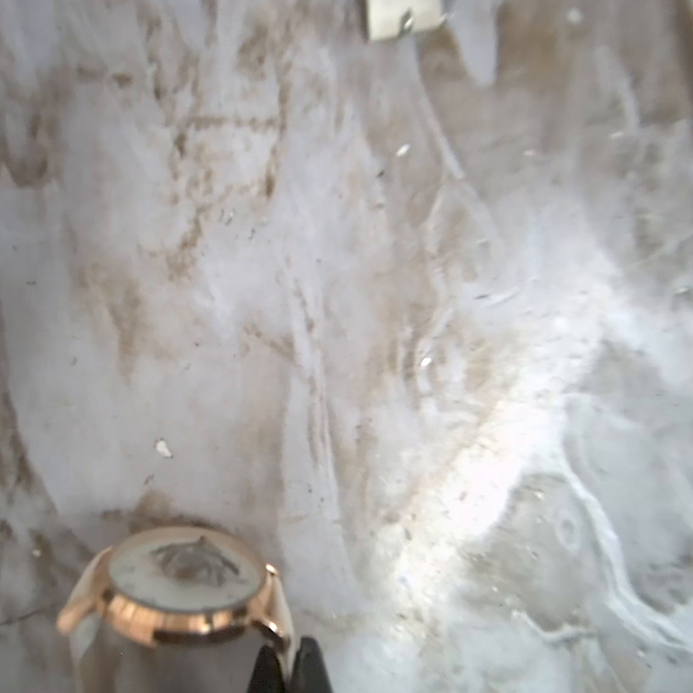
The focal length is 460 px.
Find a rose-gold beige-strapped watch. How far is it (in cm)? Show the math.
Pixel: (188, 605)
Edge pixels: (82, 576), (284, 598)
Size in pixels = sqrt((284 - 82)^2 + (598 - 576)^2) = 203 px
Real size ≈ 4.3 cm
Depth = focal length * real size / size in pixels = 460 * 4.3 / 203 = 9.7 cm
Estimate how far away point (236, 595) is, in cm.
9.3
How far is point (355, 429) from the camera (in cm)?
9.8
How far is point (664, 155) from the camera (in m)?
0.093
